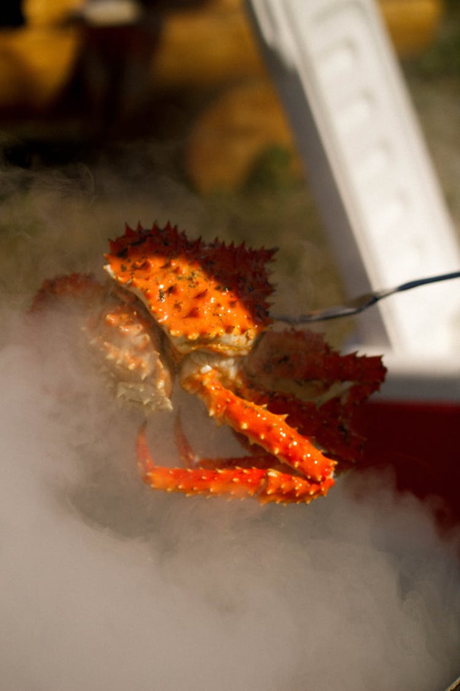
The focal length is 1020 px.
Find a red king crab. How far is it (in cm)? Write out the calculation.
Location: (221, 364)
Edges: (105, 256), (334, 469)
Apparent span = √((334 − 105)² + (469 − 256)²) = 313 px
Physical span ≈ 21.0 cm
Distance = focal length × physical span / apparent span = 1020 × 21.0 / 313 = 68.4 cm
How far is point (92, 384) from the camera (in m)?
0.732
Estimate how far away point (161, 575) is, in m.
0.762
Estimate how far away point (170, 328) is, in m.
0.660
